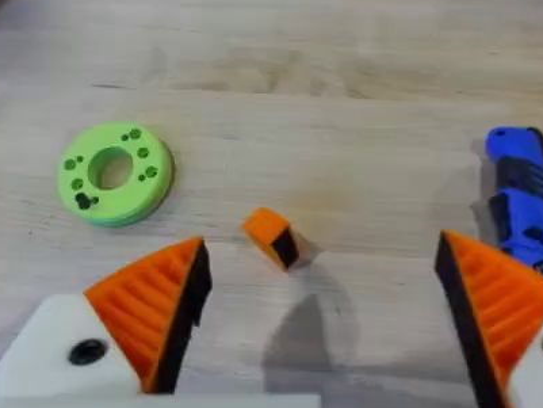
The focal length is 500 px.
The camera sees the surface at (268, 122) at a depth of 43 centimeters.
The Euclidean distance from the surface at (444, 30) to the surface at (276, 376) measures 33 centimeters.
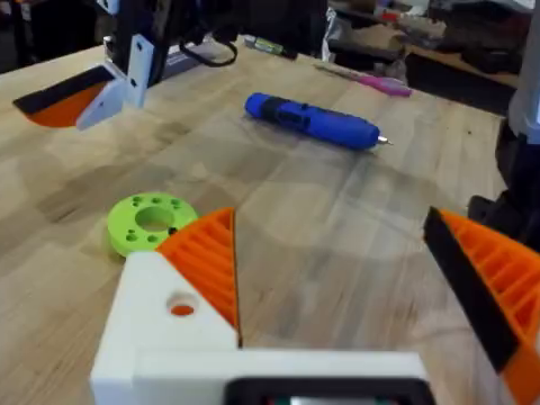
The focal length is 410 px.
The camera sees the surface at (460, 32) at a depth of 178 centimeters.
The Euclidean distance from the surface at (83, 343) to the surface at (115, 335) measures 23 centimeters.
